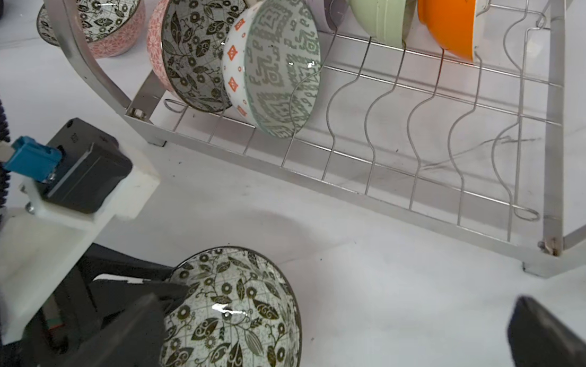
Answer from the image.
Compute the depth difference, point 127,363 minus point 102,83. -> -20.6cm
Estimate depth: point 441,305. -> 30.0cm
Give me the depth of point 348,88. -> 38.1cm
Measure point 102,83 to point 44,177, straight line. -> 14.9cm
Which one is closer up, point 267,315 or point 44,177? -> point 44,177
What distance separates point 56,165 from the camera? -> 17.9cm
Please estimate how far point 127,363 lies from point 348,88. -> 33.3cm
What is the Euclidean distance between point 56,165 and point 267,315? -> 17.6cm
